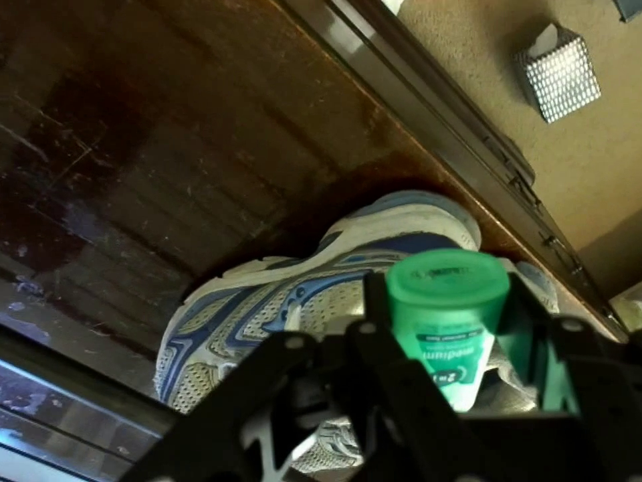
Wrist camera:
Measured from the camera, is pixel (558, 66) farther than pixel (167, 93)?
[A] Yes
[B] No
[A] Yes
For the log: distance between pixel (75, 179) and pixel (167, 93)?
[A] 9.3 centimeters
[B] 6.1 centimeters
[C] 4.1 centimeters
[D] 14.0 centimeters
[A] 9.3 centimeters
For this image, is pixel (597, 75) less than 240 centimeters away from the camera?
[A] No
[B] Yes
[B] Yes
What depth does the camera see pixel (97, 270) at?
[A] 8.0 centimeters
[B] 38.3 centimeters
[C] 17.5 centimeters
[B] 38.3 centimeters
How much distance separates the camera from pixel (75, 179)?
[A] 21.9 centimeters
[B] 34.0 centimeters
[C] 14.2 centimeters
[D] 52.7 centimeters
[B] 34.0 centimeters
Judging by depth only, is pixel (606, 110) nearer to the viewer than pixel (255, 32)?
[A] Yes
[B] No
[B] No
